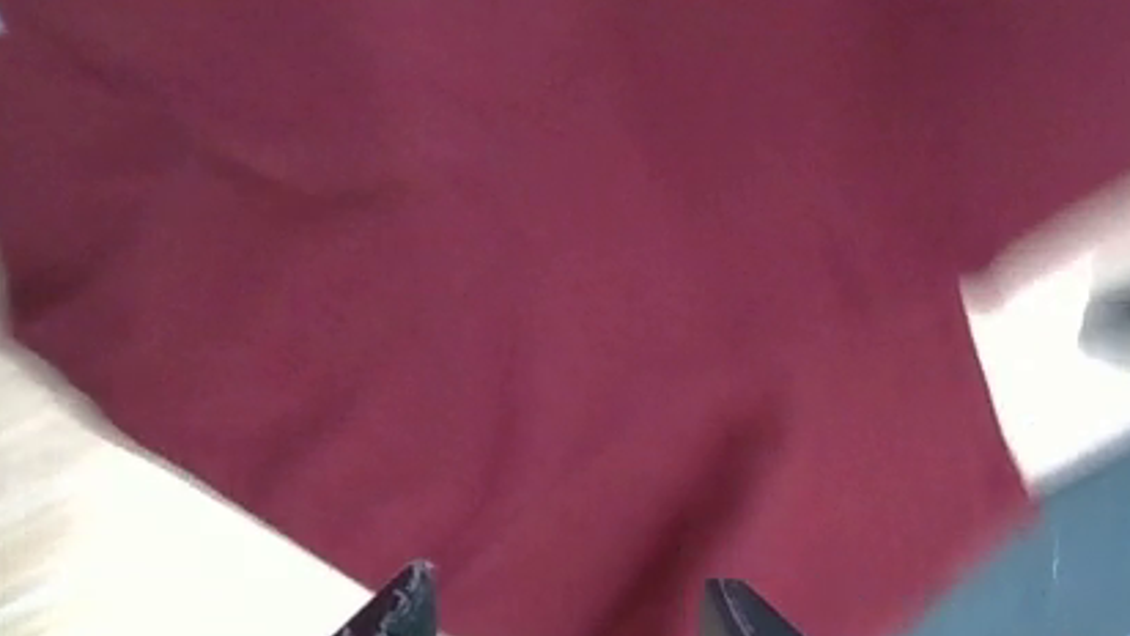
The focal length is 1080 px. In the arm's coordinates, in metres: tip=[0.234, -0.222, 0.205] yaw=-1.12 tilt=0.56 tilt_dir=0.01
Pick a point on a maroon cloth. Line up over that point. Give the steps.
Maroon cloth: pixel (500, 174)
Where the gripper would land: (413, 283)
Gap right in the picture ~ 0.027 m
Gap up in the picture ~ 0.031 m
Picture right, in the arm's axes = (cos(yaw), sin(yaw)) = (cos(-1.12), sin(-1.12)) = (0.436, -0.900)
Picture up, in the arm's axes = (-sin(yaw), cos(yaw)) = (0.900, 0.436)
Move = gap right * picture right + gap up * picture up = 0.027 * (0.436, -0.900) + 0.031 * (0.900, 0.436) = (0.040, -0.011) m
Goal = tip + move = (0.234, -0.222) + (0.040, -0.011) = (0.274, -0.233) m
Distance to move = sqrt(0.040**2 + (-0.011)**2) = 0.041 m
Lined up to begin with (within 0.02 m)? 0.041 >= 0.02, so no
